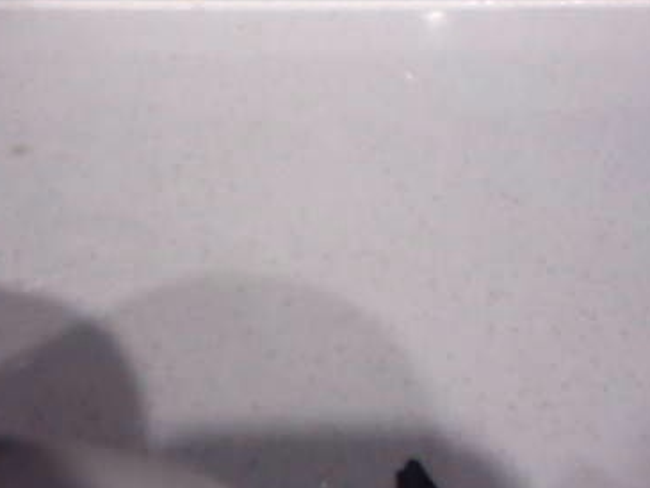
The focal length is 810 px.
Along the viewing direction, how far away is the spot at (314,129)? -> approx. 24.7 centimeters
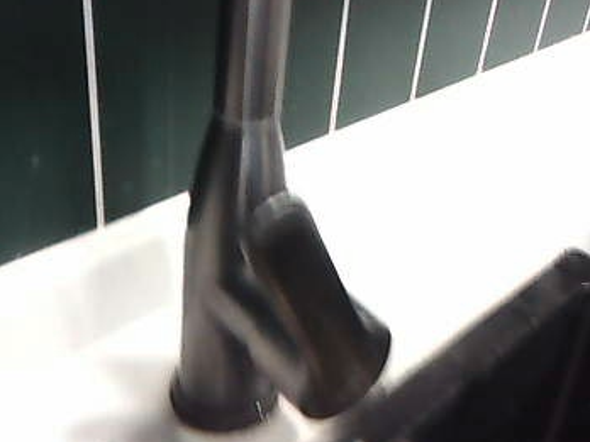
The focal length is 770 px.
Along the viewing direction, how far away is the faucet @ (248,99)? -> approx. 26.1 centimeters
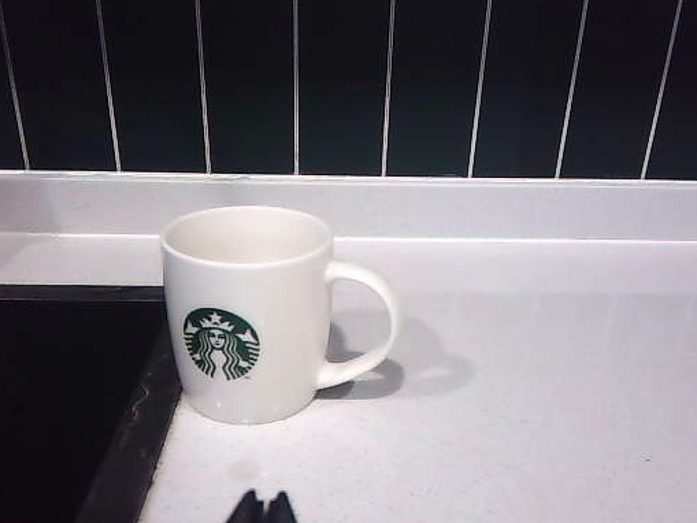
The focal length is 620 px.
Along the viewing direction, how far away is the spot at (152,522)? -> approx. 25.6 centimeters
